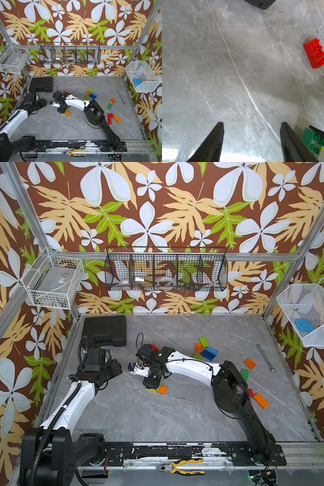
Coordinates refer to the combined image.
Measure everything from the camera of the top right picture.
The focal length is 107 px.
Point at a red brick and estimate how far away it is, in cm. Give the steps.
Position in the image: (314, 53)
Endpoints: (310, 40), (321, 66)
Size in pixels = √((321 − 310)² + (66 − 40)²) = 28 px
Real size ≈ 6.4 cm
Depth = focal length × real size / size in pixels = 107 × 6.4 / 28 = 24.5 cm
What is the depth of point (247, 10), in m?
0.215
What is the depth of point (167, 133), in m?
0.147
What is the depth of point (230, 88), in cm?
18.7
